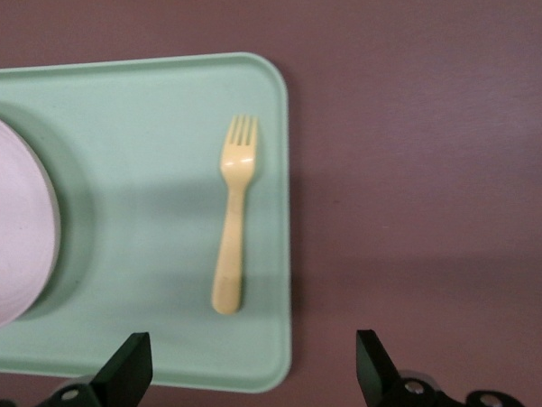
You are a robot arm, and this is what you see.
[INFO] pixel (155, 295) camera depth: 297 millimeters
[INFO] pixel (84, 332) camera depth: 314 millimeters
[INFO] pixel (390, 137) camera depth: 252 millimeters
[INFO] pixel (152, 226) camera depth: 290 millimeters
